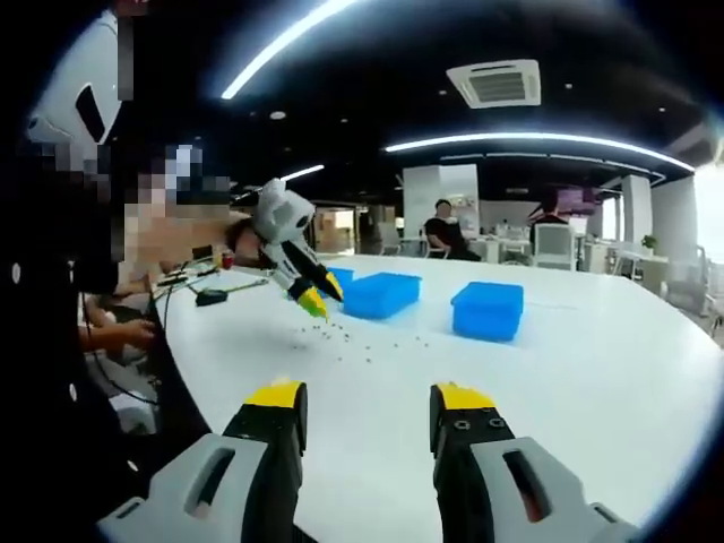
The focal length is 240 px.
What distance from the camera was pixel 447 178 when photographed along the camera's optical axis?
4.022 metres

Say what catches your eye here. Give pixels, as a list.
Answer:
- square ceiling AC vent (494, 82)

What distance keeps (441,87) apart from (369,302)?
9.170 ft

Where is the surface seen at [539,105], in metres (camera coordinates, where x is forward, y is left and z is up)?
(1.812, -2.117, 2.072)

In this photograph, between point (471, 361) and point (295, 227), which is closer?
point (471, 361)

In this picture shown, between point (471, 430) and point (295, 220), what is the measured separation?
30.5 centimetres

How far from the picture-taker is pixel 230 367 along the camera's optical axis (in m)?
0.268

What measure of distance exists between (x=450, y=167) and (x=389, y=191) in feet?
4.466

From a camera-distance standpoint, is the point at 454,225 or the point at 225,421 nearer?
the point at 225,421

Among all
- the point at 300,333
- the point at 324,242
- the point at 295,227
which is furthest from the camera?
the point at 324,242

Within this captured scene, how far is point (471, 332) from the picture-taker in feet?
1.137

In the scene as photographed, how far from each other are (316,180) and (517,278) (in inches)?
180.98

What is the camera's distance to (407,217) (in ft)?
16.353

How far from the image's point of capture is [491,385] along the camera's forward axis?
0.729ft

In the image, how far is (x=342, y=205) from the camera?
15.213ft

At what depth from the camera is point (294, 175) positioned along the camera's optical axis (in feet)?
14.868

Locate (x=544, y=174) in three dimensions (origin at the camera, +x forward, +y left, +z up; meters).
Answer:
(3.630, -3.658, 2.037)

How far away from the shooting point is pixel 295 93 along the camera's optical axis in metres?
2.172
